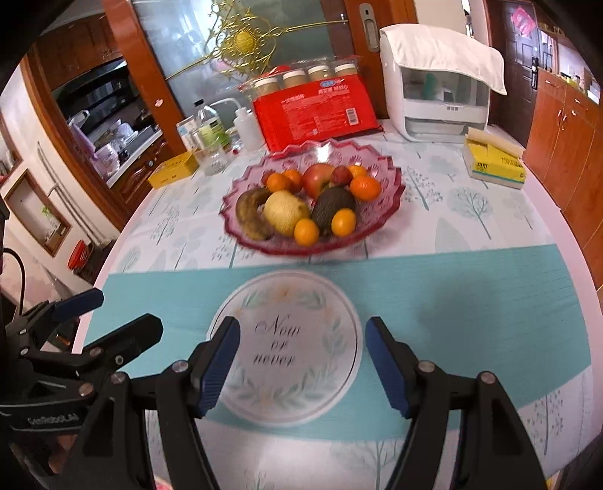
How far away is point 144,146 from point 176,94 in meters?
1.063

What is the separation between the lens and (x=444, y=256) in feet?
0.901

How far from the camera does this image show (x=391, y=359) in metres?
0.084

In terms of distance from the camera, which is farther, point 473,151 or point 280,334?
point 473,151

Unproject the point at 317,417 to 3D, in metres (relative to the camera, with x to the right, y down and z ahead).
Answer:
(0.016, 0.167, 0.202)

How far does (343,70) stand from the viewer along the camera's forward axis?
0.411 metres

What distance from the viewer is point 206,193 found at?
20.29 inches

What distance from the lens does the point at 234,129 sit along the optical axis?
588 mm

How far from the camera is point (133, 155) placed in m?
1.157

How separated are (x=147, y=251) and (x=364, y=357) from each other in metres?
0.488

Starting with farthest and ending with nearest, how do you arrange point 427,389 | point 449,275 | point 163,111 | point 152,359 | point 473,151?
point 163,111 → point 473,151 → point 152,359 → point 449,275 → point 427,389

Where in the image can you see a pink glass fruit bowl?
(388, 204)

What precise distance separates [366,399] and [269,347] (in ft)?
0.424

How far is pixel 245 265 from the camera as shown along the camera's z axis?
1.138 feet

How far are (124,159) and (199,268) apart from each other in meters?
1.474

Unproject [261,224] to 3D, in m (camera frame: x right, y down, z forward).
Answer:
(-0.054, -0.045, 0.296)

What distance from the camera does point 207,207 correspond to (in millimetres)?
473

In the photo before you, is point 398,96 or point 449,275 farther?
point 398,96
